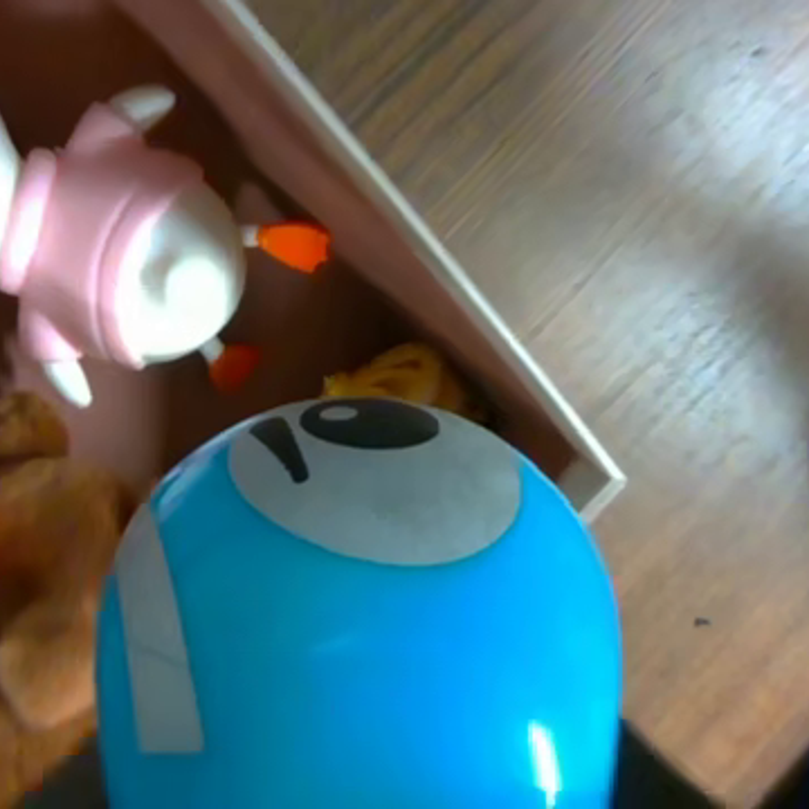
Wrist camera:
| Vertical direction from the gripper's centerline to the blue ball near (358,637) in wrist view | up |
